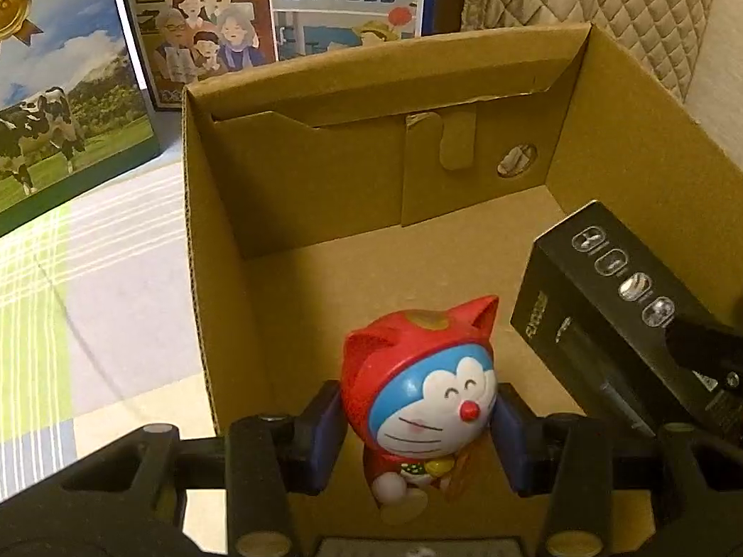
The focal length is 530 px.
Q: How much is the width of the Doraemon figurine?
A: 39 millimetres
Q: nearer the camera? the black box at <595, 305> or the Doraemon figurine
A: The Doraemon figurine
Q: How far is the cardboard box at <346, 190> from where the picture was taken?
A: 288 millimetres
